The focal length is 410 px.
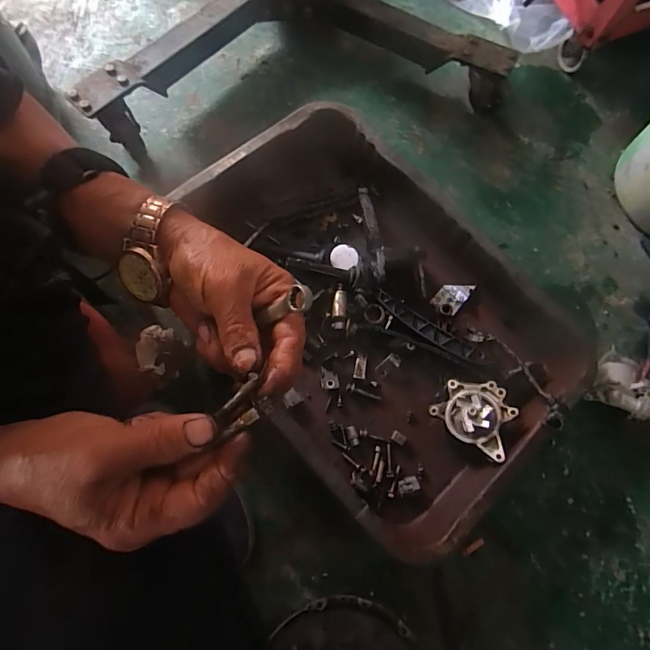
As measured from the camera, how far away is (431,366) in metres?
0.682

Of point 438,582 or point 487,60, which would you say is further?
point 487,60

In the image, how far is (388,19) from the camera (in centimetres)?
76.3

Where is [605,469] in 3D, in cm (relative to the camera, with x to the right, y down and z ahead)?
(45.0, 23.2, 66.3)

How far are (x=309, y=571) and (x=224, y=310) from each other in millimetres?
516

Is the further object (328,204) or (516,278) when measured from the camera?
(328,204)

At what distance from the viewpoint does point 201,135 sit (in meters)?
0.781

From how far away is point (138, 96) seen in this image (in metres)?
0.783

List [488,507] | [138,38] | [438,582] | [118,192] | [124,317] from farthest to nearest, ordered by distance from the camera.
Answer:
[138,38], [124,317], [438,582], [488,507], [118,192]

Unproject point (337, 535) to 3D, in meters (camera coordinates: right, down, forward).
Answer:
(0.019, 0.306, 0.602)

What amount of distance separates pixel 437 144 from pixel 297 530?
724mm

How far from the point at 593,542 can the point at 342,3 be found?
0.997m

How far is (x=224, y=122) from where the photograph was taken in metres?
0.787

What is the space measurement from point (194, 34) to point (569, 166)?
0.732 meters

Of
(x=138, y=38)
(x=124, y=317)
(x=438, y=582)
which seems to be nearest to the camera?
(x=438, y=582)

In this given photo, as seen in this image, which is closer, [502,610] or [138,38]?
[502,610]

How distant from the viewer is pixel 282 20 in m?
0.800

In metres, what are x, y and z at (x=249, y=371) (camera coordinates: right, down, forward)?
(-0.043, 0.027, 0.237)

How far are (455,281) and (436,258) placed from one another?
5.4cm

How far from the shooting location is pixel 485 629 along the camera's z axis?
0.585 meters

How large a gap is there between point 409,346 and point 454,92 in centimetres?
53.2

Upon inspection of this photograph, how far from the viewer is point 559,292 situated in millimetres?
742

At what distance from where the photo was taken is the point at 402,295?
27.46 inches
